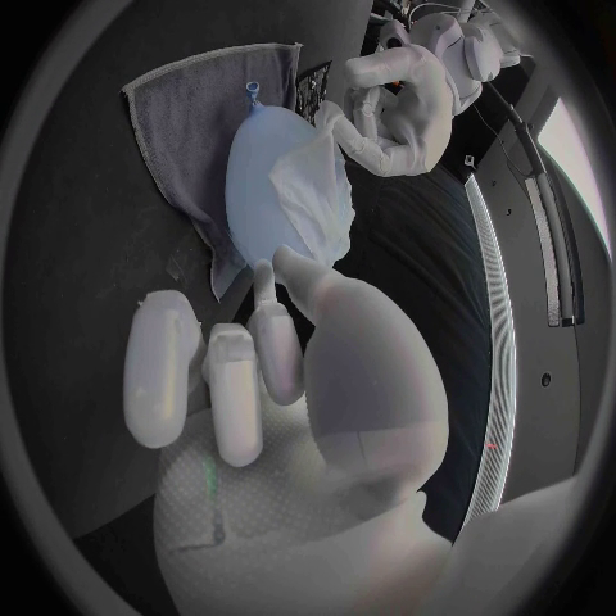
(1) how far away is pixel (218, 167) from the camera in this shot
Solution: 17.8 centimetres.
(2) Check if pixel (395, 217) is closer to camera than pixel (413, 309). Reply YES or NO.
Solution: NO.
(3) What depth would a depth sensor at the camera report for pixel (444, 333)?
Solution: 86.9 centimetres.
(4) What is the true 3D distance from pixel (444, 333) to pixel (395, 217)?
Solution: 70.1 centimetres.
(5) please estimate depth for pixel (456, 245)
Solution: 112.1 centimetres.
(6) How far is pixel (386, 220) from me, looking through this camera?
Solution: 102.7 centimetres.
(7) Please tell me the depth of pixel (167, 188) as seen from the camera.
Solution: 12.4 centimetres.
(8) Length of the straight line joining pixel (167, 188) and pixel (413, 309)?
Solution: 107.6 centimetres.
